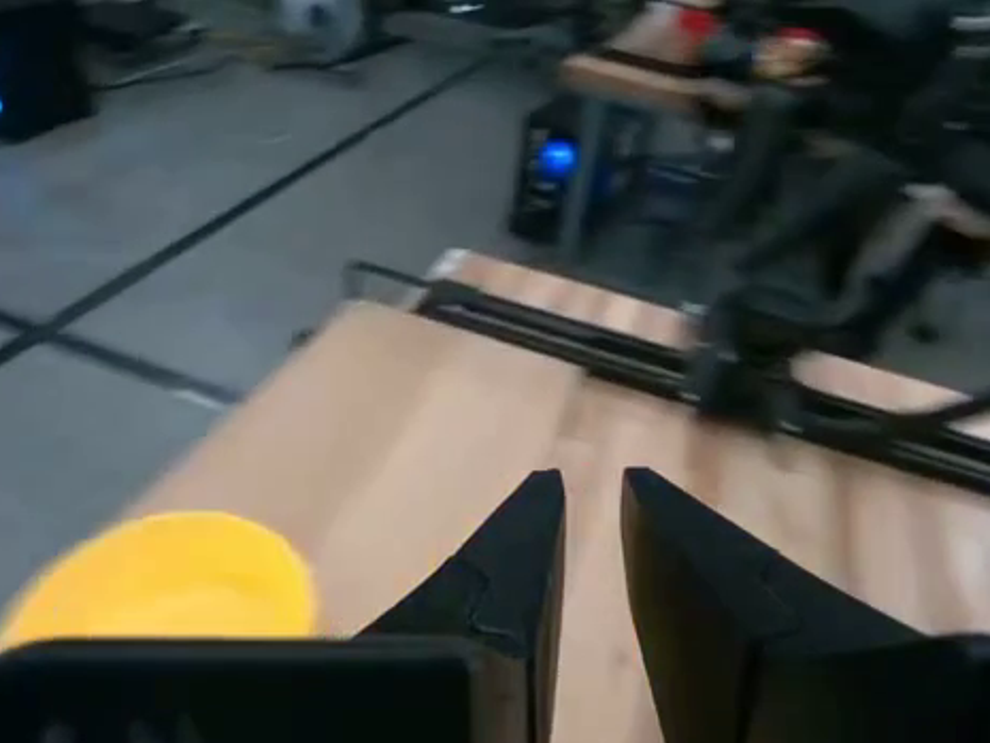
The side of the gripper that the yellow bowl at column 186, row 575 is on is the left.
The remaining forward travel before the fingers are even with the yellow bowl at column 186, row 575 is 18.0 cm.
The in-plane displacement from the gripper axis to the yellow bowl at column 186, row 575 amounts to 17.8 cm left and 14.3 cm down.
